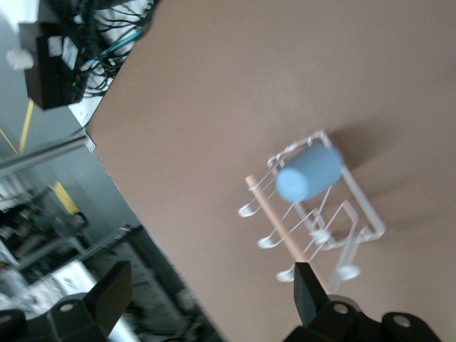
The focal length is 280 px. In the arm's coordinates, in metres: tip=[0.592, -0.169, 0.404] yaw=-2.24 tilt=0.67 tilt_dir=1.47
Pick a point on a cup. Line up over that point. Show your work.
Cup: at (308, 173)
Spot straight below the gripper: (354, 125)
Error right in the image: about -0.026 m
Error up in the image: about -0.037 m
Image right, in the arm's axes = (cos(yaw), sin(yaw)) = (cos(-2.24), sin(-2.24)) = (-0.620, -0.784)
Image up, in the arm's axes = (-sin(yaw), cos(yaw)) = (0.784, -0.620)
Move = error right * image right + error up * image up = -0.026 * (-0.620, -0.784) + (-0.037) * (0.784, -0.620) = (-0.013, 0.043) m
New position = tip + move = (0.592, -0.169) + (-0.013, 0.043) = (0.579, -0.126) m
Distance to move = sqrt((-0.013)^2 + 0.043^2) = 0.045 m
Lined up to begin with (within 0.02 m)? 0.045 >= 0.02, so no
